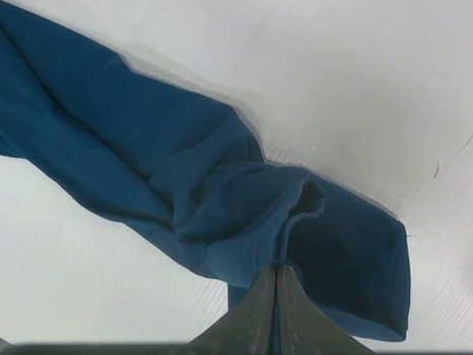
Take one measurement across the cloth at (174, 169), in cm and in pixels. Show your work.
Real size ≈ 15.3 cm
Endpoints: (138, 232), (214, 101)
Size in the image = √((214 - 138)² + (232 - 101)²) = 151 px
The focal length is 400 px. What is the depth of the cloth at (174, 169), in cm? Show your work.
Depth = focal length · real size / size in the image = 400 · 15.3 / 151 = 40.5 cm
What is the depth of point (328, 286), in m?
0.378
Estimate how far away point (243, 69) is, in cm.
38.7
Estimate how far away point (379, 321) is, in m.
0.373
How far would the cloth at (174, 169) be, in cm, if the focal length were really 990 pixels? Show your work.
Depth = focal length · real size / size in the image = 990 · 15.3 / 151 = 100.3 cm
